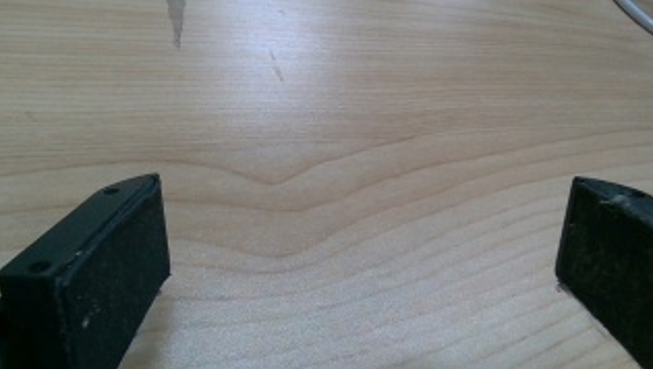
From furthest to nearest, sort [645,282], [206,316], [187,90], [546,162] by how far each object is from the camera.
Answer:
[546,162]
[187,90]
[206,316]
[645,282]

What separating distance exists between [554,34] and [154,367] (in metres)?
0.247

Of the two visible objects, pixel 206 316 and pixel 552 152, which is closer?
pixel 206 316

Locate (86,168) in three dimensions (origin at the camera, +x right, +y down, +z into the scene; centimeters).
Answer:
(-6.8, -0.4, 12.5)

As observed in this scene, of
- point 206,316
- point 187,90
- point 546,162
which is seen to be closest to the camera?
point 206,316

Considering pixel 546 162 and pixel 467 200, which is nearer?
pixel 467 200

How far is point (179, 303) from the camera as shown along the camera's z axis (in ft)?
0.357

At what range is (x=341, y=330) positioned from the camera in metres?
0.114

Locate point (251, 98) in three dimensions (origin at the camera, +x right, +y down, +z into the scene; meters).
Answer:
(-0.026, -0.030, 0.157)

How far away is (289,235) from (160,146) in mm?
48

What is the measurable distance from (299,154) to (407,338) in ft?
0.215

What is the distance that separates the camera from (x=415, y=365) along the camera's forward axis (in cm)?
11.3

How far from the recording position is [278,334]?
110 millimetres

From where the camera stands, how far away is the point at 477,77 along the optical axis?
0.199 m

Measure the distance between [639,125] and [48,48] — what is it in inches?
9.63

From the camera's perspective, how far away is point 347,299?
0.120 metres

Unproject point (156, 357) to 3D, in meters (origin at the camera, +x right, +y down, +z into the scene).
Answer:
(-0.038, 0.039, 0.100)

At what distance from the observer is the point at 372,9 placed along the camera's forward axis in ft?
0.696

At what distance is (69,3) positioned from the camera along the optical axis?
0.165 meters

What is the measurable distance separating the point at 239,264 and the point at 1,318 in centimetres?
6.2

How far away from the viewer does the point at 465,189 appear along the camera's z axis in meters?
0.155

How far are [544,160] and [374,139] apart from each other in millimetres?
70
